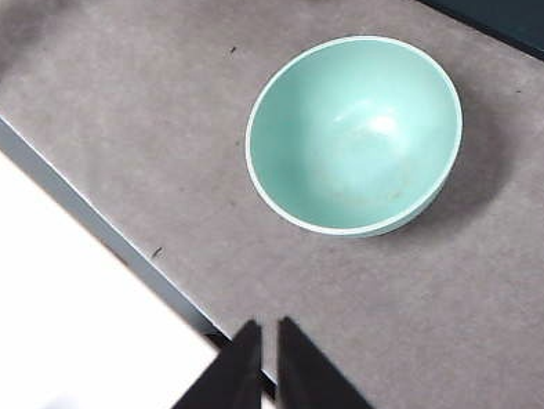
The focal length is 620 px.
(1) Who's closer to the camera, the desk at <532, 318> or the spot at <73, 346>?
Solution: I'd say the desk at <532, 318>.
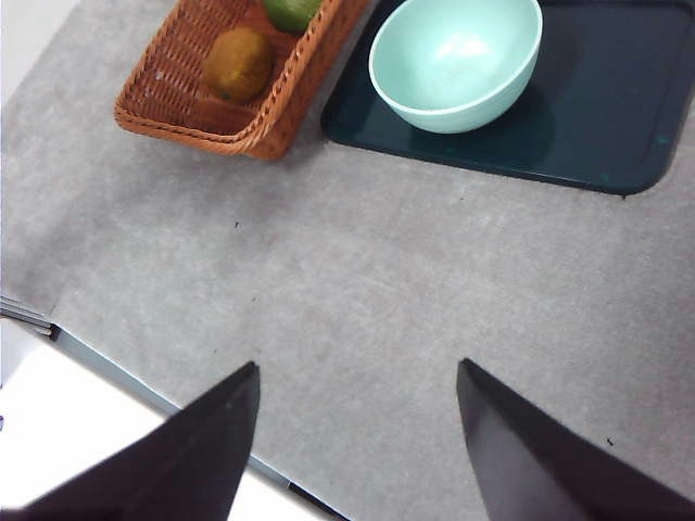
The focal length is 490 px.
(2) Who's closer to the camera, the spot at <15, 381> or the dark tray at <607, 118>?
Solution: I'd say the dark tray at <607, 118>.
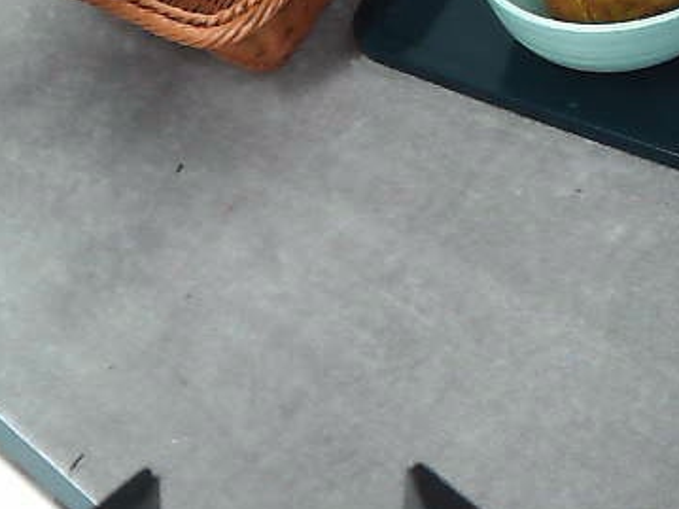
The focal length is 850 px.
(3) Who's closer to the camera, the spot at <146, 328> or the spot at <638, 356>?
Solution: I'd say the spot at <638, 356>.
